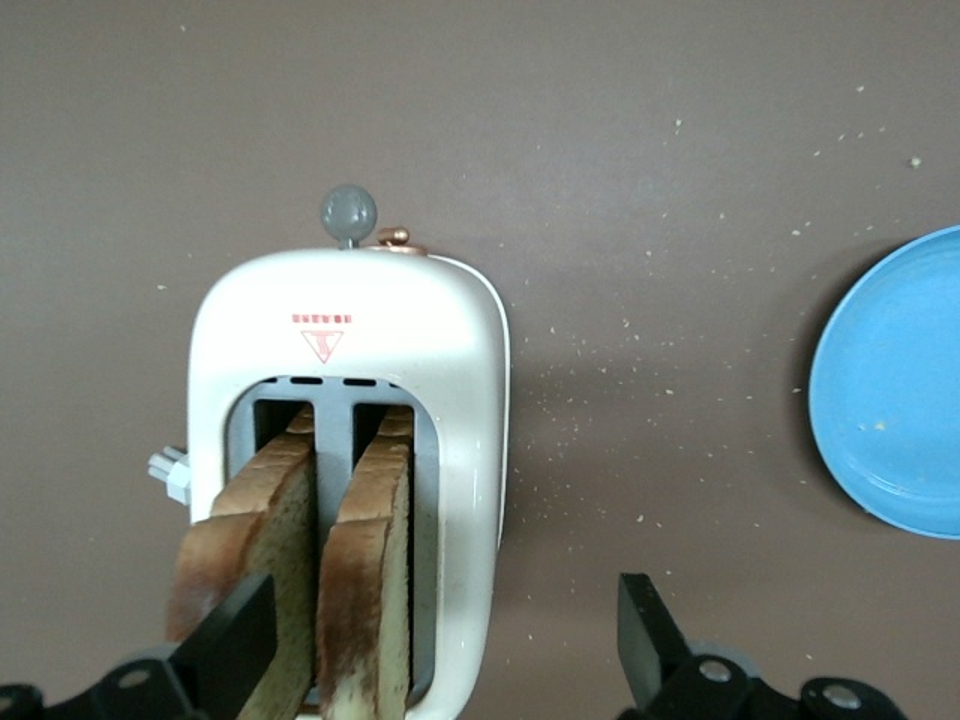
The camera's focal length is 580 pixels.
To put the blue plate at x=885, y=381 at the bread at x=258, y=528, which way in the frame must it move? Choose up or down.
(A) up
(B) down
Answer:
B
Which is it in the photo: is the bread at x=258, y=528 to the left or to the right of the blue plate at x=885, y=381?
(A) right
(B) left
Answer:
B
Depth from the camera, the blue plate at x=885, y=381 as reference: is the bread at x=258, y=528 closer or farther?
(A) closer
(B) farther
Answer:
A
